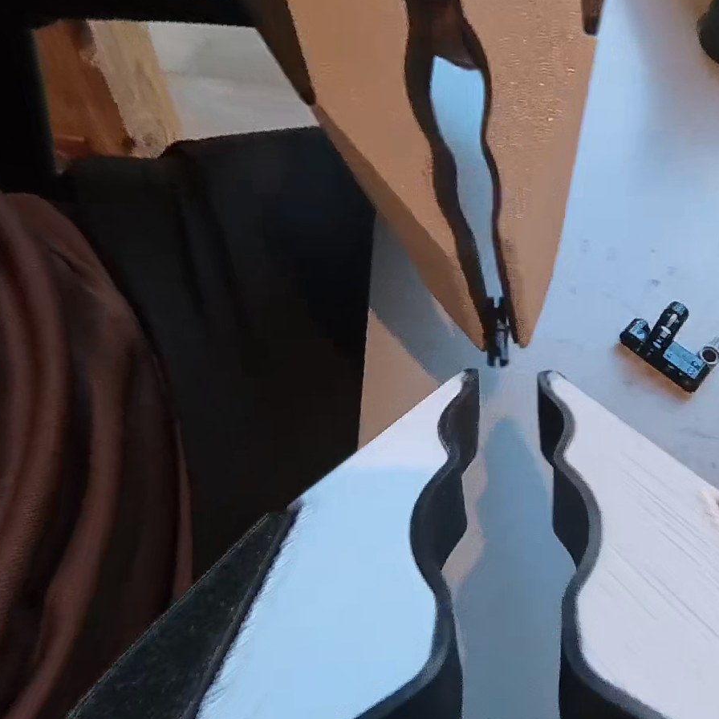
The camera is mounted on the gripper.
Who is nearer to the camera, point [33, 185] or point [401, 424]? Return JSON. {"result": "point [401, 424]"}
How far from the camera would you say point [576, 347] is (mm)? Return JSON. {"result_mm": 208}
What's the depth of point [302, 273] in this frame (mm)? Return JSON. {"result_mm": 332}
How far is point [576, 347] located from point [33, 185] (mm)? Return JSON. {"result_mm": 384}
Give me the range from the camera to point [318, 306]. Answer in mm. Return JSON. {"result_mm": 323}
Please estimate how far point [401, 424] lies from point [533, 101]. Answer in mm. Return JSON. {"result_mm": 73}
